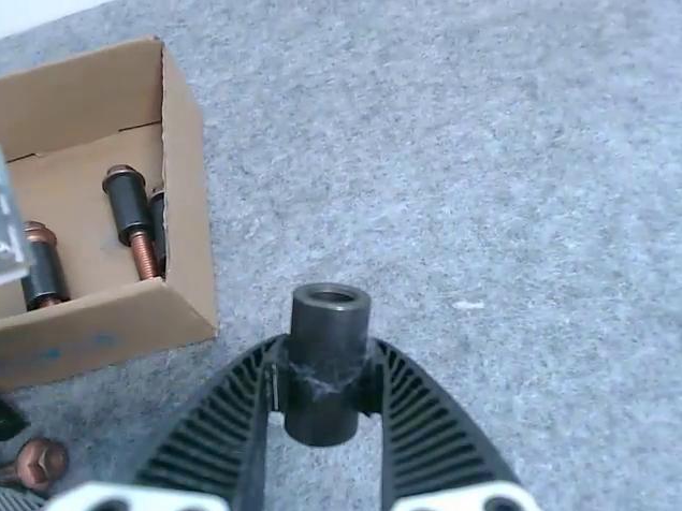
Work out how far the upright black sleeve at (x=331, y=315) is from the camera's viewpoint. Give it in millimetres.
It's roughly 110 millimetres from the lens.
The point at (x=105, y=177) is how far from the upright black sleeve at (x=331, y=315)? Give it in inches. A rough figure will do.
My estimate is 8 inches.
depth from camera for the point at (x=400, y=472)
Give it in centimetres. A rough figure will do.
Depth: 8 centimetres.
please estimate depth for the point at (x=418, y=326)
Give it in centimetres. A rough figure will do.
About 21 centimetres.
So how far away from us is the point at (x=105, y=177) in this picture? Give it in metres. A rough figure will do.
0.25 metres from the camera.
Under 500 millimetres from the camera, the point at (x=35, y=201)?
Yes.
